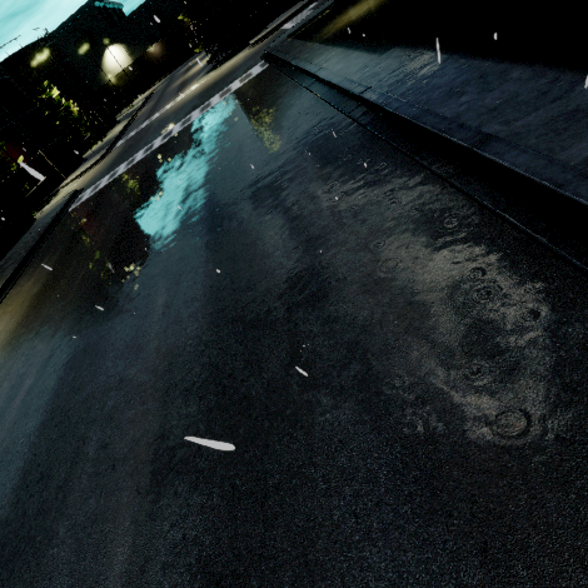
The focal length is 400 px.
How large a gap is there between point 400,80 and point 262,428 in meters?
8.14

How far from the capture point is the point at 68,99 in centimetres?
5525

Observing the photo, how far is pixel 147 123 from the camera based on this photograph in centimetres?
3725

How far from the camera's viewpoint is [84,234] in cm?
1699

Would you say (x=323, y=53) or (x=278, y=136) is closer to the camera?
(x=278, y=136)

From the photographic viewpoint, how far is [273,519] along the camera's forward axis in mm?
3405

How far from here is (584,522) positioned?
2408 mm

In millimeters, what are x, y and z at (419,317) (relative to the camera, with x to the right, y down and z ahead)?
(1339, 270, 4322)

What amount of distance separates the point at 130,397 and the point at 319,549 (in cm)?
413

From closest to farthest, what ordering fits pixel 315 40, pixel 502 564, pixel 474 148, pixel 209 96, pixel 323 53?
pixel 502 564, pixel 474 148, pixel 323 53, pixel 315 40, pixel 209 96

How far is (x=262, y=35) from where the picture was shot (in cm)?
3295

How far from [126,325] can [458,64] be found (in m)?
8.15

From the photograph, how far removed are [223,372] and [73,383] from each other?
397cm

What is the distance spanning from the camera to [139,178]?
63.8 ft

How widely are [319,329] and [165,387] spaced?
254cm

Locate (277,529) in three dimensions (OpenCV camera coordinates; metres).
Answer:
(-0.15, 2.08, 3.32)

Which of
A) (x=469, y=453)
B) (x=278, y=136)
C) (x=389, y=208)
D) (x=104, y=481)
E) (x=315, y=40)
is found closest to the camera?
(x=469, y=453)

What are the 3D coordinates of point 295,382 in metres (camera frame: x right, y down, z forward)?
(0.02, 1.03, 4.52)

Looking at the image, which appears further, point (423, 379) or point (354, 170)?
point (354, 170)

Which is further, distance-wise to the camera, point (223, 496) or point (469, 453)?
point (223, 496)

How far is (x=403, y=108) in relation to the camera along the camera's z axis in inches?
311

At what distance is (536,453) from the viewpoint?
282 centimetres

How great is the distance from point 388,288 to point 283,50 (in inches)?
809
